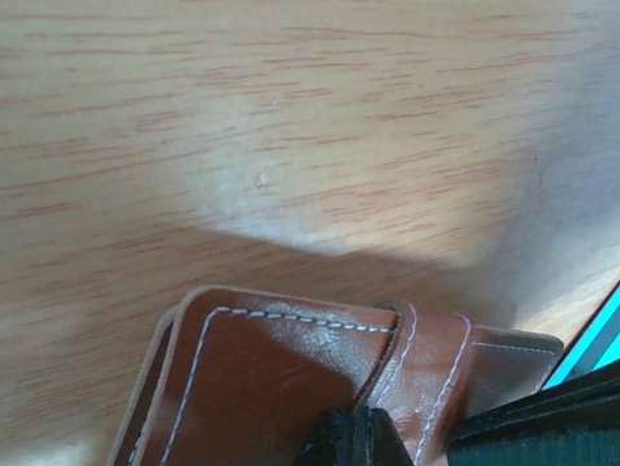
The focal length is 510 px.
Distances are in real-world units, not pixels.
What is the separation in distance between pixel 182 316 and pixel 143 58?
0.114 ft

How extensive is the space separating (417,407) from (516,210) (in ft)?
0.170

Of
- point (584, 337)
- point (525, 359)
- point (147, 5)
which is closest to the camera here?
point (147, 5)

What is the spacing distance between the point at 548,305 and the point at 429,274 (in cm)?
5.4

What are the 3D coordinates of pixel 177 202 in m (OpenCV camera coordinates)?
(-0.020, -0.005, 0.079)

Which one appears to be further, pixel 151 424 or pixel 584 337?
pixel 584 337

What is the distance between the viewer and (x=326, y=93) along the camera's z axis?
8.3 centimetres

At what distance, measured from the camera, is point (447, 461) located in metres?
0.111

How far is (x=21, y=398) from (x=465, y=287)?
0.299 ft

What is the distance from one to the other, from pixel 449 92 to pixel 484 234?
3.7 centimetres

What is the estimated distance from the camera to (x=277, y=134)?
0.082 metres

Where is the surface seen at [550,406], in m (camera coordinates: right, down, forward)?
(0.052, 0.037, 0.105)

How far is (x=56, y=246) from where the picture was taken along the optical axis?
0.073m

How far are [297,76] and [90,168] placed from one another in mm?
33

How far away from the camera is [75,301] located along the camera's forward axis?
0.077 metres

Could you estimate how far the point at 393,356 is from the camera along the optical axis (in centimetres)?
9.2

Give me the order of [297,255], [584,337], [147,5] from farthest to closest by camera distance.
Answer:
[584,337]
[297,255]
[147,5]

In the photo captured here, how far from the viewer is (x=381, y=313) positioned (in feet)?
0.295

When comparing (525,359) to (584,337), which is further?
(584,337)

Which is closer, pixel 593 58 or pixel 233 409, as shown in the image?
pixel 233 409

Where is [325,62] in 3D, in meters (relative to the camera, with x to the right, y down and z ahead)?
(0.002, -0.027, 0.081)

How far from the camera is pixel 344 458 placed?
0.249 feet

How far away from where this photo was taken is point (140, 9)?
67mm
